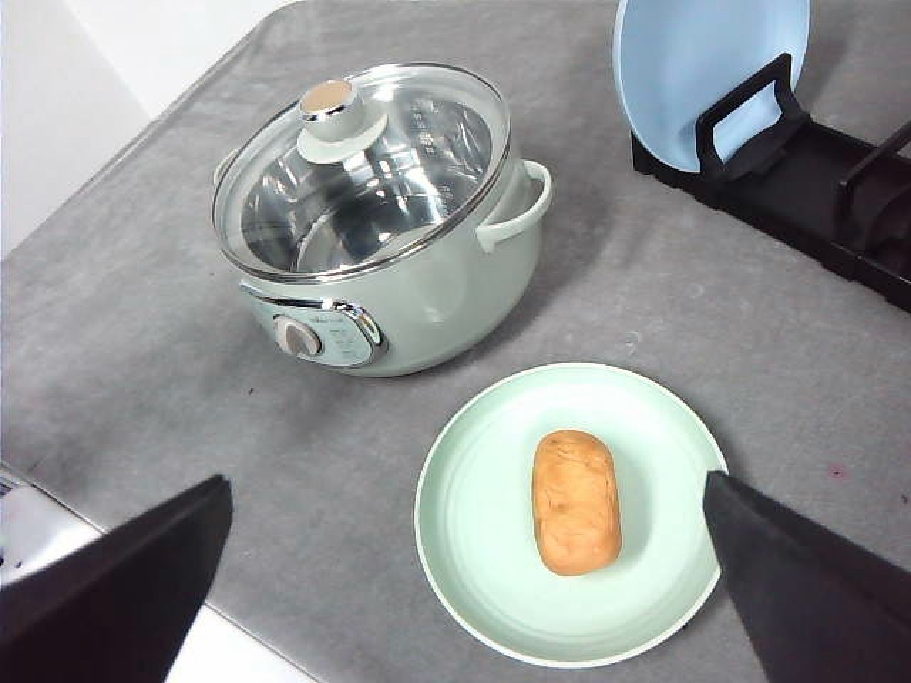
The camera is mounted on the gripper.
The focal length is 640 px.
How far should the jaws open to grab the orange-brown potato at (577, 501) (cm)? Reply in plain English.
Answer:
The orange-brown potato at (577, 501) has a width of 5.0 centimetres.
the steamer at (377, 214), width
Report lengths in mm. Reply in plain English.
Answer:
The estimated width of the steamer at (377, 214) is 223 millimetres.
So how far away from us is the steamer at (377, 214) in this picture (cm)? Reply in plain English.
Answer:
Looking through the camera, the steamer at (377, 214) is about 59.6 centimetres away.
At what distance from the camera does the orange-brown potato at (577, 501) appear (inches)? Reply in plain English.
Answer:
From where the picture was taken, the orange-brown potato at (577, 501) is about 14.8 inches away.
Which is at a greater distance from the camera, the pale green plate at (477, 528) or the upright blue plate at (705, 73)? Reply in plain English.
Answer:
Between the pale green plate at (477, 528) and the upright blue plate at (705, 73), the object deeper in the scene is the upright blue plate.
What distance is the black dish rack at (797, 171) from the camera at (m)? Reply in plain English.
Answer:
The camera is separated from the black dish rack at (797, 171) by 0.538 metres.
